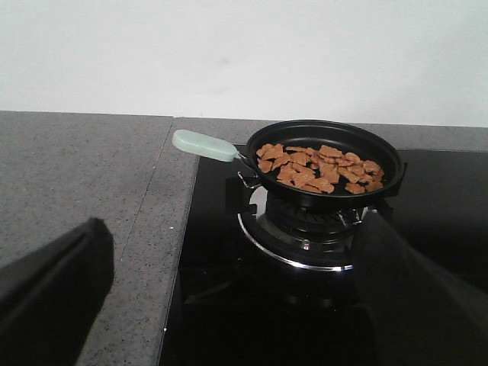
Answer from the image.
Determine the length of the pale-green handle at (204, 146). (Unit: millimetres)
67 mm

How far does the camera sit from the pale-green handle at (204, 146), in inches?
14 in

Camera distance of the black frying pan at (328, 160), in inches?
16 in

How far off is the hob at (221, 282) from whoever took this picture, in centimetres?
36 cm

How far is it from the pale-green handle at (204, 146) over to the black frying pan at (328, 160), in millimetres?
140 mm

